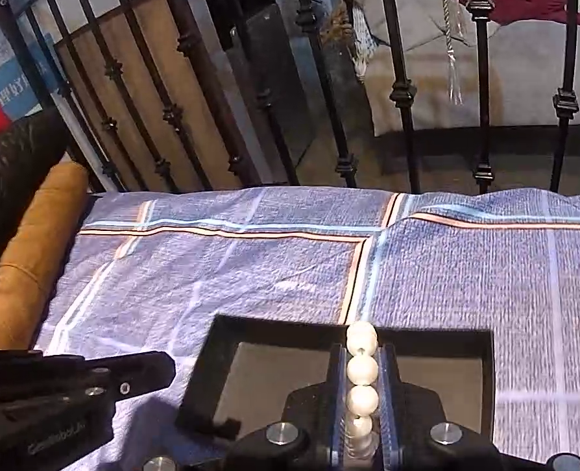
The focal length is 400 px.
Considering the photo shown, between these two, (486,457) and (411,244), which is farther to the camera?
(411,244)

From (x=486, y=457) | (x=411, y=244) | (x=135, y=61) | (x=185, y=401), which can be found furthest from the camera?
(x=135, y=61)

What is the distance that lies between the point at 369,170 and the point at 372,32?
0.44 meters

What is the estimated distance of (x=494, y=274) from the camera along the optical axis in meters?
0.29

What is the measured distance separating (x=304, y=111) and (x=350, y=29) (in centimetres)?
44.9

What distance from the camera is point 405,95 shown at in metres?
0.51

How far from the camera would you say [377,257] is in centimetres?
32.8

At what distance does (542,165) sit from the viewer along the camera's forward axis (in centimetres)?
105.4

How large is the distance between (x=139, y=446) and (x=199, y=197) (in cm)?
29.7

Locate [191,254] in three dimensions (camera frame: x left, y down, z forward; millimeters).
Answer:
(105, 19, 414)

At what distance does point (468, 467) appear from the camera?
0.06 metres

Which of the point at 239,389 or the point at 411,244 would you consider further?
the point at 411,244

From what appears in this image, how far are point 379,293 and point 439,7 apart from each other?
3.719 feet

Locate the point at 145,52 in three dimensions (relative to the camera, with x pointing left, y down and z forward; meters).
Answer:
(0.280, -0.336, 0.656)

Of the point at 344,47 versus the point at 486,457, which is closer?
the point at 486,457

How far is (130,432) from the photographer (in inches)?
11.18

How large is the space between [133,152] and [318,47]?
0.57 metres

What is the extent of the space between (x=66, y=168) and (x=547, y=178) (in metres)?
1.21

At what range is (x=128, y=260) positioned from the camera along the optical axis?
44.2cm

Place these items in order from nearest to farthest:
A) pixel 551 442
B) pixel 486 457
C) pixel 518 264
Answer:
pixel 486 457, pixel 551 442, pixel 518 264

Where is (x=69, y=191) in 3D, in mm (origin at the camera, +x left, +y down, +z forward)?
(328, -66, 522)

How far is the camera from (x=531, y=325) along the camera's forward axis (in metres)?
0.24

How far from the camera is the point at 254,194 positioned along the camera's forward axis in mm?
456
